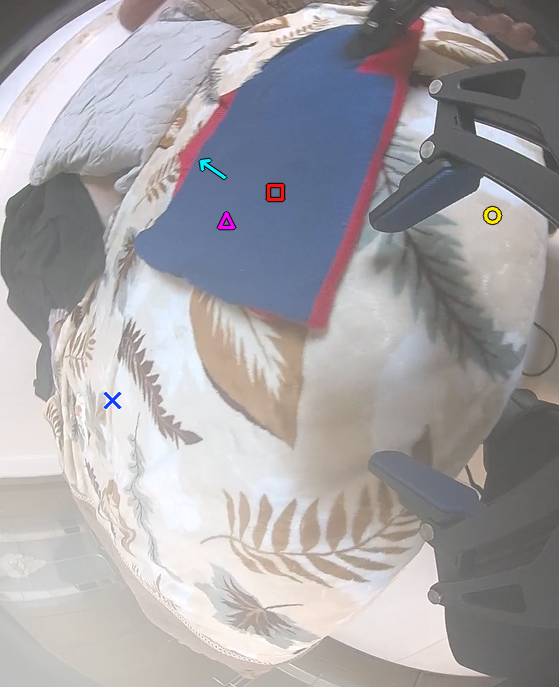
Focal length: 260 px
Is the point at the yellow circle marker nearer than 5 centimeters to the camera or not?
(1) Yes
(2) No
(2) No

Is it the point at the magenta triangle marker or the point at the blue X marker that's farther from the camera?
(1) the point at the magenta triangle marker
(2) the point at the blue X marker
(2) the point at the blue X marker

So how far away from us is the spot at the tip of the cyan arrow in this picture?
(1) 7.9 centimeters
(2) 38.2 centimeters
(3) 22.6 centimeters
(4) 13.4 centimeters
(3) 22.6 centimeters

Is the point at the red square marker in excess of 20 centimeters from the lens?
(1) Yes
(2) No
(2) No

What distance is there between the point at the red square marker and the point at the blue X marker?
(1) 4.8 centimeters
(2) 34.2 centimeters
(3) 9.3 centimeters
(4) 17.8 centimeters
(2) 34.2 centimeters

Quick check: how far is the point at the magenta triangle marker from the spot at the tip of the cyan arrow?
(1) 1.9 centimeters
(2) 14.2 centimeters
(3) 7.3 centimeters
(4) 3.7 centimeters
(2) 14.2 centimeters

